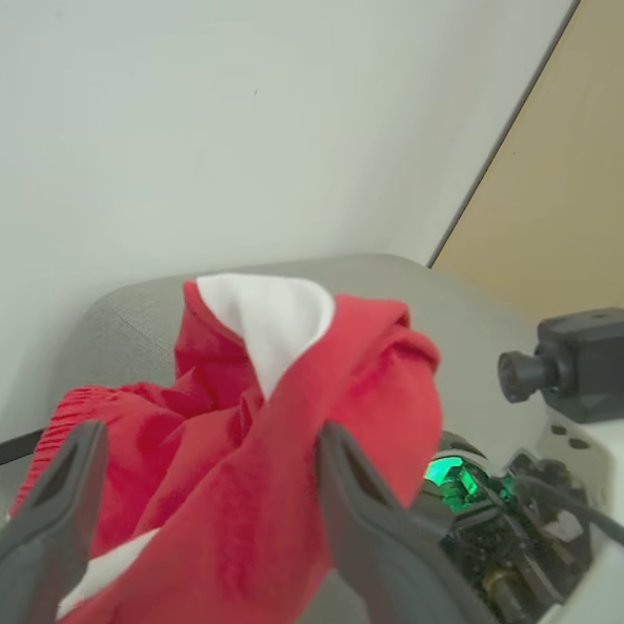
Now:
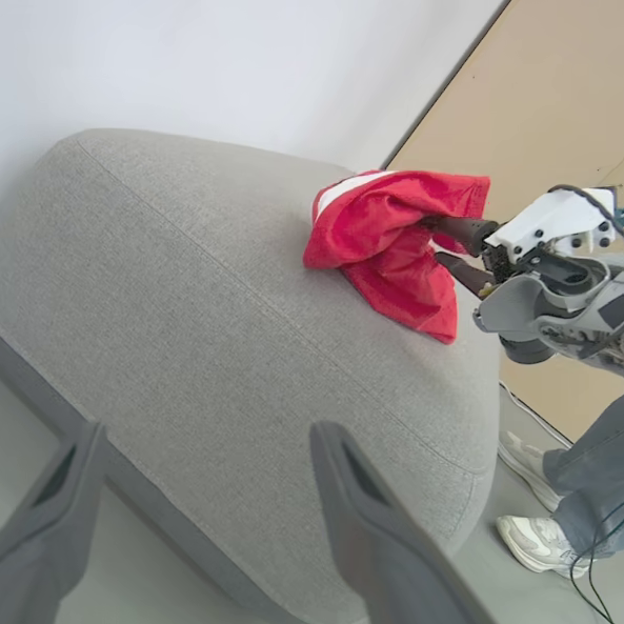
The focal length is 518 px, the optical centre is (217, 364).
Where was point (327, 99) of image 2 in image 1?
[351, 201]
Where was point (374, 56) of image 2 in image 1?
[390, 155]
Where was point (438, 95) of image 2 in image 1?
[485, 163]
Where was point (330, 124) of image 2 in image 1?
[363, 219]
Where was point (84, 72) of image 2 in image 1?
[110, 245]
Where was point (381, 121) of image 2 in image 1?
[423, 201]
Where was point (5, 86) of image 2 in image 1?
[50, 270]
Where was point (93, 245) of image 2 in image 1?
[118, 377]
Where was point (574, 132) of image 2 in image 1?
out of view
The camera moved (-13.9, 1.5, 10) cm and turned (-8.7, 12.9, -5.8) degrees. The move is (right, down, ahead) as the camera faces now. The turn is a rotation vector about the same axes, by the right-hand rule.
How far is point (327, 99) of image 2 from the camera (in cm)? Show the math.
Match in image 1: (351, 201)
Lens distortion: small
With the camera's turn undone = (351, 201) rotated by (8.7, -12.9, 5.8) degrees = (256, 126)
Disparity in x = 256 - 327 = -71 px
Pixels from centre = 256 - 217 = 39 px
Depth = (focal length × move right - pixels from centre × move ahead) / disparity = (518 × (-13.9) - 39 × 10) / (-71) = (-7200.2 - 390) / (-71) = -7590.2 / (-71) = 106.9 cm
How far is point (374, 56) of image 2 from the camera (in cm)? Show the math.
Match in image 1: (390, 155)
Lens distortion: small
With the camera's turn undone = (390, 155) rotated by (8.7, -12.9, 5.8) degrees = (299, 85)
Disparity in x = 299 - 374 = -75 px
Pixels from centre = 299 - 217 = 82 px
Depth = (focal length × move right - pixels from centre × move ahead) / disparity = (518 × (-13.9) - 82 × 10) / (-75) = (-7200.2 - 820) / (-75) = -8020.2 / (-75) = 106.9 cm
